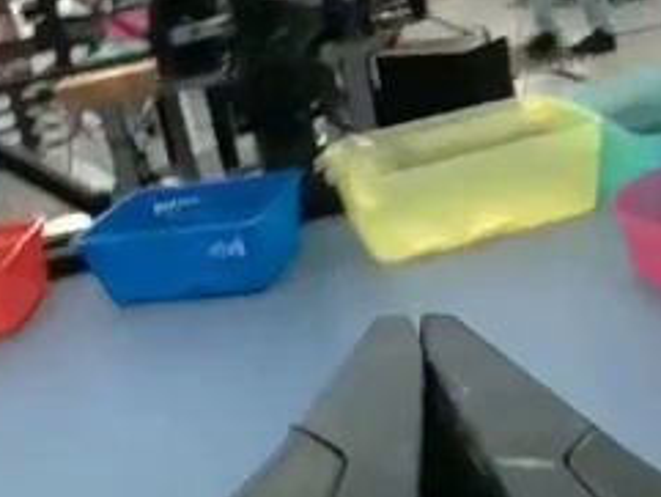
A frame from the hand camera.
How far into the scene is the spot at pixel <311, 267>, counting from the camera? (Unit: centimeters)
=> 65.8 cm
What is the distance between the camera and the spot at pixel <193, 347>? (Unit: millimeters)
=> 572 mm
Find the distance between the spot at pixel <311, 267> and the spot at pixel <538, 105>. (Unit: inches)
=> 9.2 in
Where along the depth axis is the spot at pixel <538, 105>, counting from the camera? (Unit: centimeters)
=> 72.5 cm
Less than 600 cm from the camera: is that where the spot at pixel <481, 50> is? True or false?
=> true
